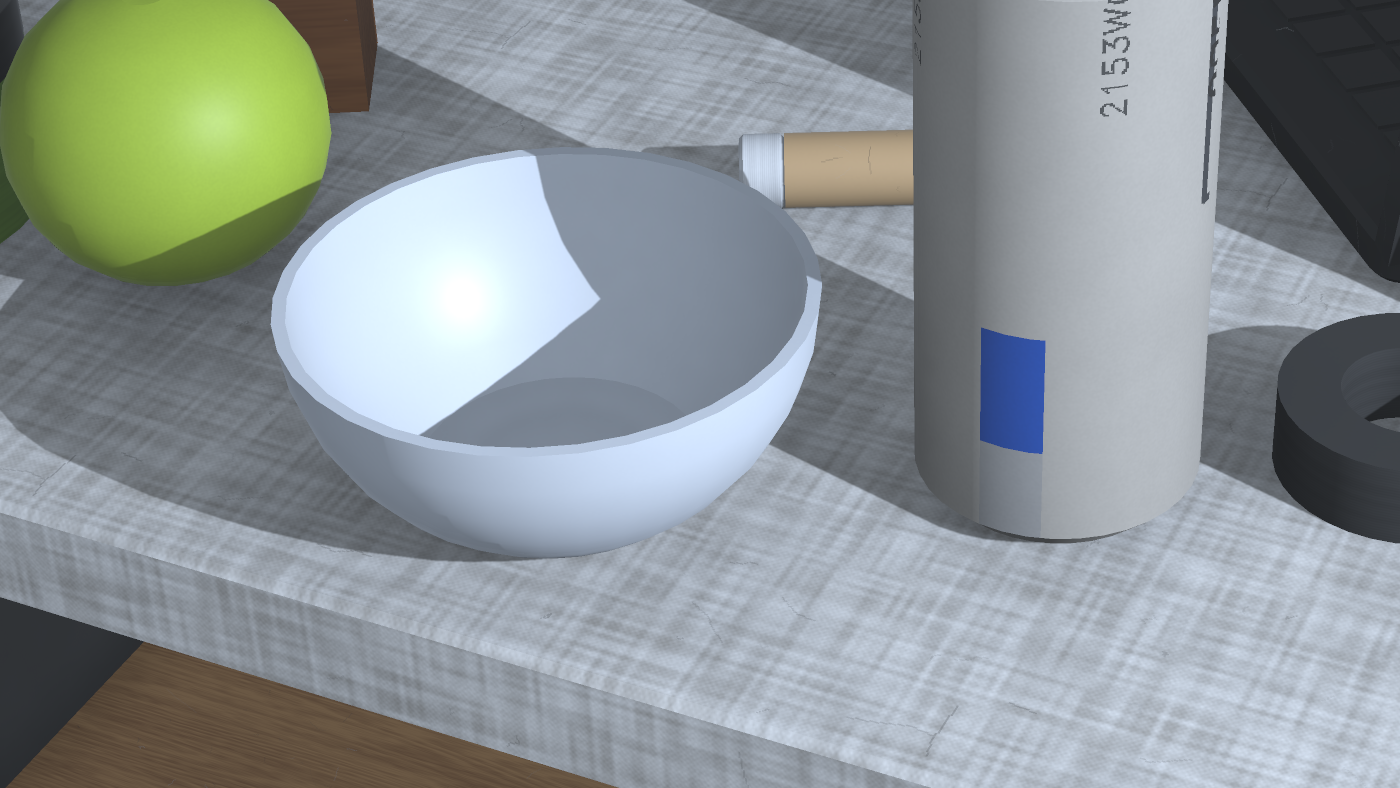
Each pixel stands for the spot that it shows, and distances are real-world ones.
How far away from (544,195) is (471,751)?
0.85 meters

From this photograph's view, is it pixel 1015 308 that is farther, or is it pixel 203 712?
pixel 203 712

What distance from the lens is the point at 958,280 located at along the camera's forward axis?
0.64 metres

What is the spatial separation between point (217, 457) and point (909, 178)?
0.18 m

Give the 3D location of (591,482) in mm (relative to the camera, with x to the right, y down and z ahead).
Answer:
(-22, 18, 629)

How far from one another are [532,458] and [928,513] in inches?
4.06

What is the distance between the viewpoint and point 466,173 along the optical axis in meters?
0.71

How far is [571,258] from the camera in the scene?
723 mm

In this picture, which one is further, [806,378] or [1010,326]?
[806,378]

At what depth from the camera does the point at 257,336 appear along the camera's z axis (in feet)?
2.46

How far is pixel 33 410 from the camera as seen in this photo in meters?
0.73

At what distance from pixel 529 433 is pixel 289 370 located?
2.93 inches

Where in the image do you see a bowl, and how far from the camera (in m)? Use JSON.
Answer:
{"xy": [550, 344], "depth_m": 0.723}

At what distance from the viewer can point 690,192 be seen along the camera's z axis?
0.71 m

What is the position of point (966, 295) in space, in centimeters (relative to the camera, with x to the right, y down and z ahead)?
(5.4, -2.0, 64.0)

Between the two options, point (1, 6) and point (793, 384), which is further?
point (1, 6)

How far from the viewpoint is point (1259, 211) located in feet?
2.54

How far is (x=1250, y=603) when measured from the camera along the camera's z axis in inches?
25.79
